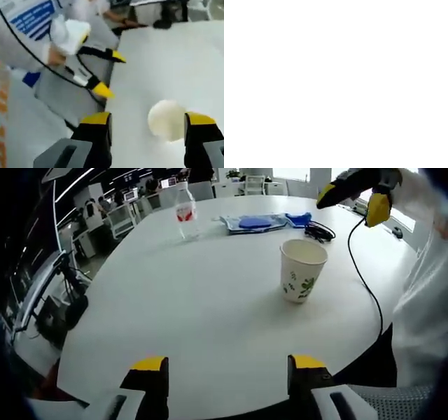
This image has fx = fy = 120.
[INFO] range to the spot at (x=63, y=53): 23.4 centimeters.
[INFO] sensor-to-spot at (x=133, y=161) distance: 21.6 centimeters.
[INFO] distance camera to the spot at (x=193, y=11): 103.5 centimeters.
